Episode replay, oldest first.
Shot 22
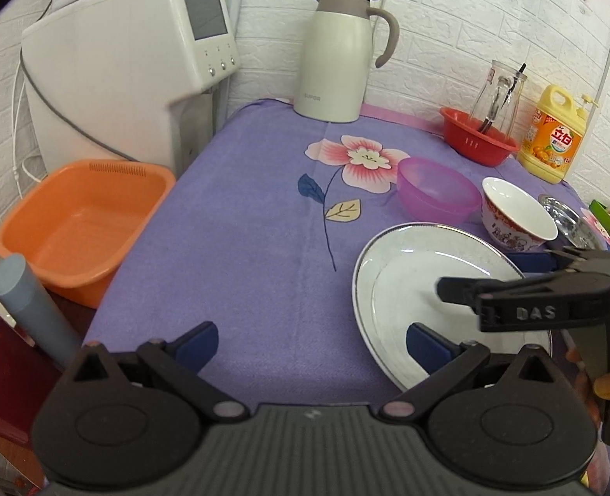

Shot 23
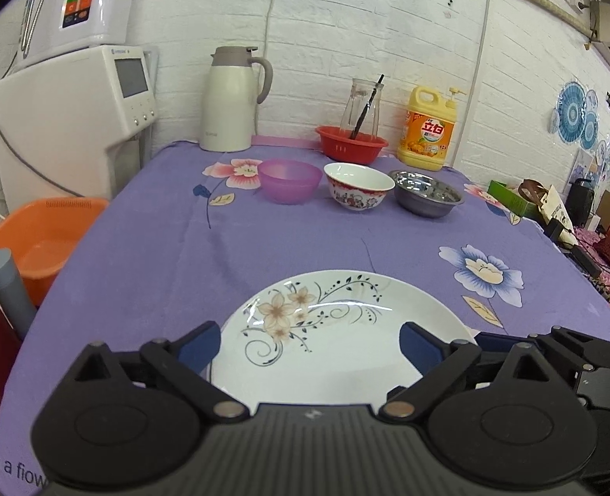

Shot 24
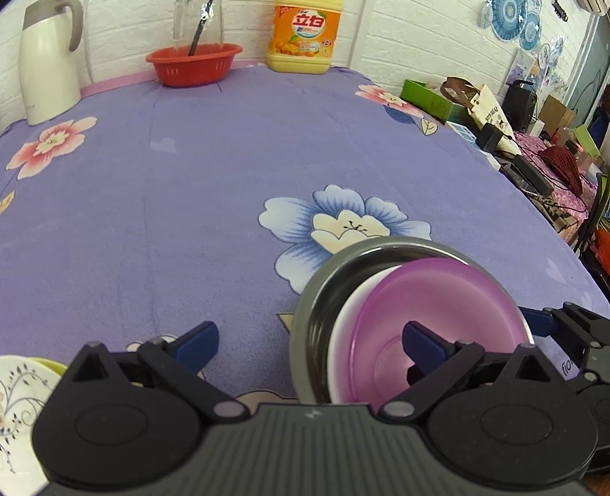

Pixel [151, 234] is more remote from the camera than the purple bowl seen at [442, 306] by 6.8 cm.
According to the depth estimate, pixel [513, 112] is 98.6 cm from the camera.
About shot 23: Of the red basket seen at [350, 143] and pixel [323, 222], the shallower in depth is pixel [323, 222].
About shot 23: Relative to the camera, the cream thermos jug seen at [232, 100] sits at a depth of 57.6 cm.
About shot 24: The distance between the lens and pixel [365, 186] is 27.6 cm.
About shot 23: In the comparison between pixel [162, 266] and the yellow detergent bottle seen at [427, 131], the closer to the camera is pixel [162, 266].
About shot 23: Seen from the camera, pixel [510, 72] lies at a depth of 69.5 cm.
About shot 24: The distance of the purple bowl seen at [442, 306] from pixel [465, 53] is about 109.3 cm.
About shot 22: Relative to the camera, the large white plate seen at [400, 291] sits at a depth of 20.7 cm.
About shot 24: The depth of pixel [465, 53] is 75.7 cm.
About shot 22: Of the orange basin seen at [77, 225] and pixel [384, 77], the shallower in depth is the orange basin seen at [77, 225].
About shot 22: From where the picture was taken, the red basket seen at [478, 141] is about 43.3 cm away.
